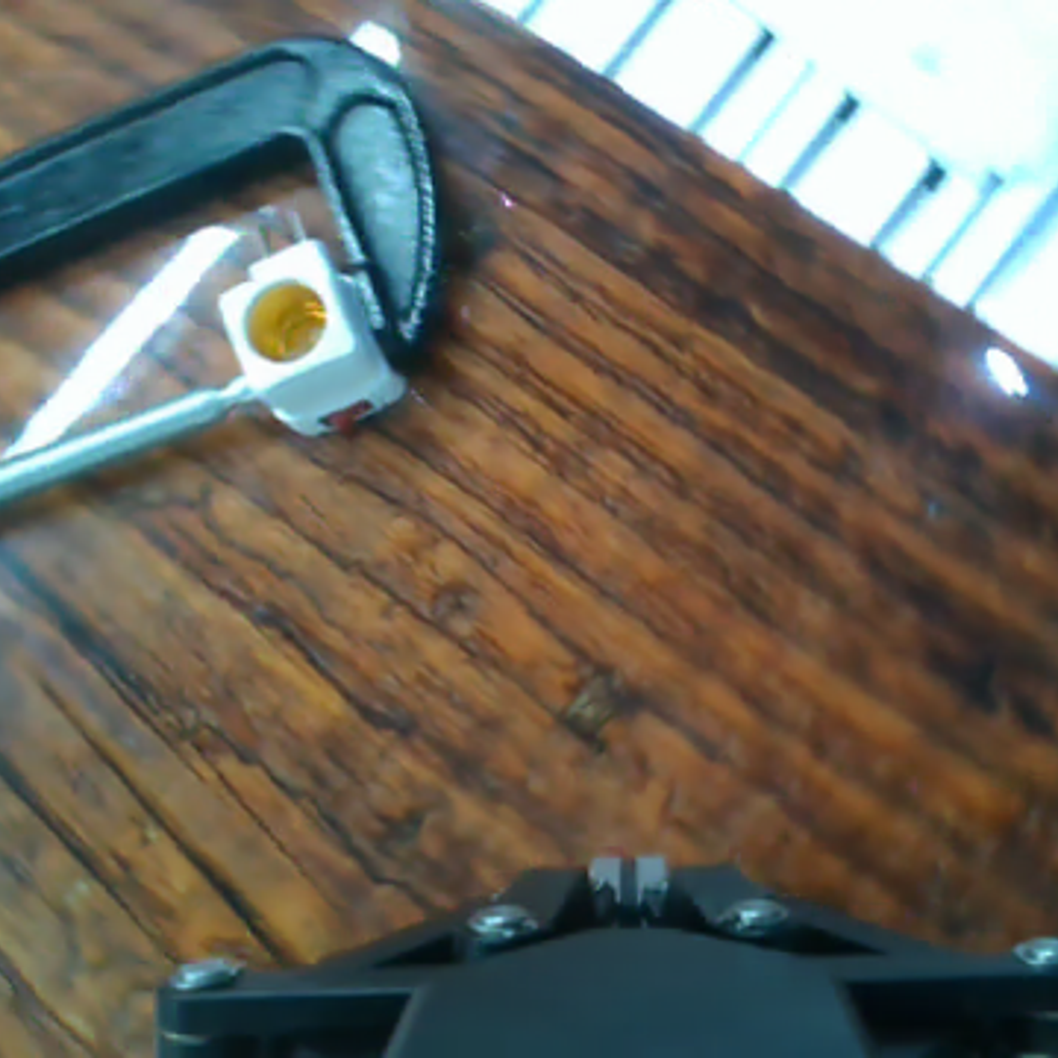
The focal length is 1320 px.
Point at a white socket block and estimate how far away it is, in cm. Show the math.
Pixel: (310, 386)
Opposite edges: (261, 263), (343, 413)
Apparent size = sqrt((343 - 261)**2 + (413 - 263)**2) = 171 px
True size ~ 5.6 cm
Depth = focal length * true size / apparent size = 1320 * 5.6 / 171 = 43.2 cm
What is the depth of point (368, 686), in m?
0.46
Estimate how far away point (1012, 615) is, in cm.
43.3
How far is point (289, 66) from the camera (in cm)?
49.0
